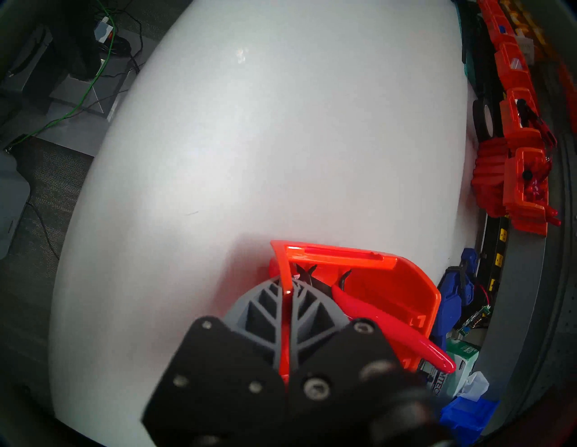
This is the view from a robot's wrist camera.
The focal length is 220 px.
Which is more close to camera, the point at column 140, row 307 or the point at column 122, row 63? The point at column 140, row 307
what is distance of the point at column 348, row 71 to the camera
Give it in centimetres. 21.3 centimeters
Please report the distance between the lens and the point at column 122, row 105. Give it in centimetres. 12.4 centimeters
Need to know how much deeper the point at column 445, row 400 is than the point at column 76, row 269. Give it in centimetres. 18.7 centimeters
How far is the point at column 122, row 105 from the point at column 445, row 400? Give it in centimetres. 57.9 centimeters
